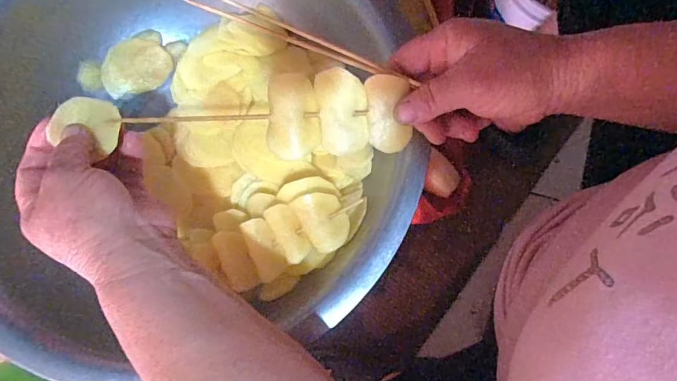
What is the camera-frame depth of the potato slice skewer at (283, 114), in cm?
31.3
